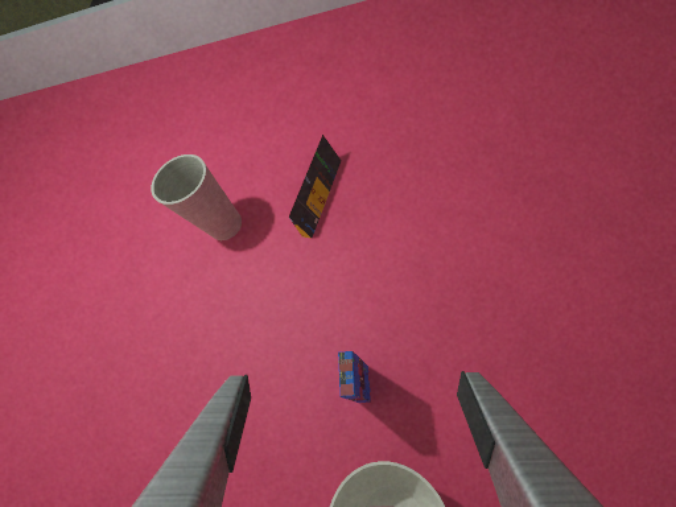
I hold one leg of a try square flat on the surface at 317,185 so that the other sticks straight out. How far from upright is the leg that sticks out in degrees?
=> 74 degrees
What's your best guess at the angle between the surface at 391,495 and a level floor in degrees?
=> 0 degrees
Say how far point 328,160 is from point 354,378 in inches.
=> 11.6 inches
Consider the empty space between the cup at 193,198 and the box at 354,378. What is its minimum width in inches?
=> 9.2 inches
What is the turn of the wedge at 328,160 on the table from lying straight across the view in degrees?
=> 72 degrees
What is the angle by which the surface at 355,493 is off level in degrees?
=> 61 degrees
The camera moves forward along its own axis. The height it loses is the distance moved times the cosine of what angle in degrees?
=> 29 degrees
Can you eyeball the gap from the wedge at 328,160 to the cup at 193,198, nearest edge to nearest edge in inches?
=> 3.5 inches
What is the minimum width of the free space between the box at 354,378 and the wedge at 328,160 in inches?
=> 6.7 inches
